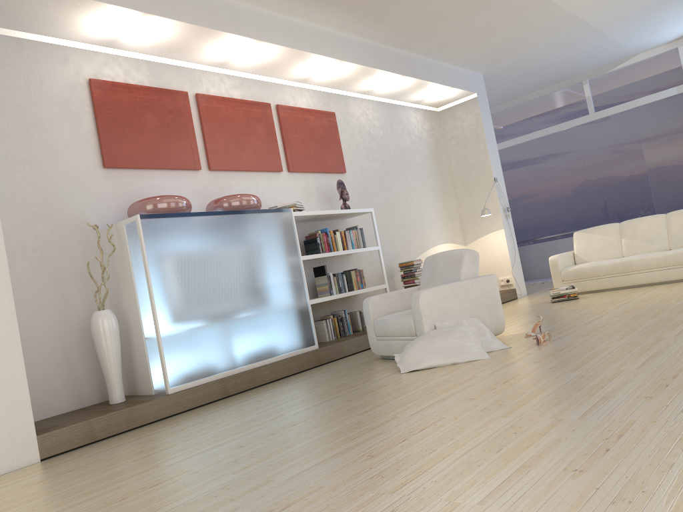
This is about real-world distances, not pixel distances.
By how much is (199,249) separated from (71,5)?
6.93 feet

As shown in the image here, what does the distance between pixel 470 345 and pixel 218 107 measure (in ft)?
11.7

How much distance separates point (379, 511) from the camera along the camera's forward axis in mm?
1940

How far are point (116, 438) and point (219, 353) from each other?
110 centimetres

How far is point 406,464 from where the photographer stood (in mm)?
2358

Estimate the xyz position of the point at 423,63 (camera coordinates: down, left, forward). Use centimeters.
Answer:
(-263, -112, 809)

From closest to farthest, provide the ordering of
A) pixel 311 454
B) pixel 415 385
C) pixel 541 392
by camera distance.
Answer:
pixel 311 454 < pixel 541 392 < pixel 415 385

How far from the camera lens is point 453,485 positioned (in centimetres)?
205

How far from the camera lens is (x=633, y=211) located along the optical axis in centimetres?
1534

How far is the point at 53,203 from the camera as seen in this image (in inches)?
187

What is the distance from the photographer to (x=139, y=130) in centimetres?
542

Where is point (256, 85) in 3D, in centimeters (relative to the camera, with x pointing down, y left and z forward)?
(-193, 96, 666)

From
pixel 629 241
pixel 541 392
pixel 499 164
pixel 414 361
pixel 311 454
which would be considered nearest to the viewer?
pixel 311 454

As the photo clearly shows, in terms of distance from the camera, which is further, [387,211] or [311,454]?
[387,211]

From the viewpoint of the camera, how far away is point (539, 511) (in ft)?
5.66

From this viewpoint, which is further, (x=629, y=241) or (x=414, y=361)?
(x=629, y=241)

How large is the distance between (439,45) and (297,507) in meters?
6.95

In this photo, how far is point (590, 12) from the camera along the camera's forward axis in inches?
301

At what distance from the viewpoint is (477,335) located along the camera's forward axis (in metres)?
4.63

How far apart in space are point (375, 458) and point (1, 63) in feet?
14.0

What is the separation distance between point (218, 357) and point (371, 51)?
4.30 meters

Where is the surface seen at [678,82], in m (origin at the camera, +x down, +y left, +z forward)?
(-4.66, -9.03, 15.85)

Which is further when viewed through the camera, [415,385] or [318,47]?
[318,47]
